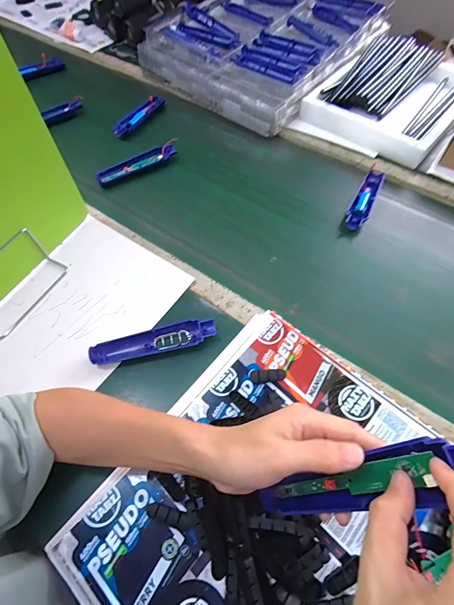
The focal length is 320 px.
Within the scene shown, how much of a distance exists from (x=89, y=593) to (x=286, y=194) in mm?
643

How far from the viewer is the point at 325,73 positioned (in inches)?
29.62

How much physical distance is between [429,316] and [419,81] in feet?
2.026

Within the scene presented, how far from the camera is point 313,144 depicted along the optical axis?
0.714 metres

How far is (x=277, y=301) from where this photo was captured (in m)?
0.506

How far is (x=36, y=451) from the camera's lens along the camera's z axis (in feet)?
1.031

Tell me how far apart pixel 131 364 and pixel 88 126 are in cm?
67.2

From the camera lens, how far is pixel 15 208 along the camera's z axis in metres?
0.409

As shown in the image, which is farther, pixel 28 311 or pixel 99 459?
pixel 28 311

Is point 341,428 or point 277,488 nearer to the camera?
point 341,428

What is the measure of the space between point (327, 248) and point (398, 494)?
0.428 metres

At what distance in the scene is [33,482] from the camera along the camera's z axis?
0.332 meters

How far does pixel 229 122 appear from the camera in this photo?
0.745m

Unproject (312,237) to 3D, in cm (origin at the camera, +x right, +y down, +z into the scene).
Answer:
(15.6, -11.8, 57.7)

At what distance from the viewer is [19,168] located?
0.346m

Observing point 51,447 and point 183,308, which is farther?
point 183,308

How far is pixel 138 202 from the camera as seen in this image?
615 millimetres

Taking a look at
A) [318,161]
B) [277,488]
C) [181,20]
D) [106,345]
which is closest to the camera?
[277,488]

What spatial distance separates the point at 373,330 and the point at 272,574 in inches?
13.45

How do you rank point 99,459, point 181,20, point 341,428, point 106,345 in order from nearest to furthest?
1. point 341,428
2. point 99,459
3. point 106,345
4. point 181,20

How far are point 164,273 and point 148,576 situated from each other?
0.375m

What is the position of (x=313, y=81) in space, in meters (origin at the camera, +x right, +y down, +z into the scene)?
(0.198, -0.509, 0.728)

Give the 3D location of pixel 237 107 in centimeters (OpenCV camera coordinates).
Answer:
(2.3, -43.5, 70.8)
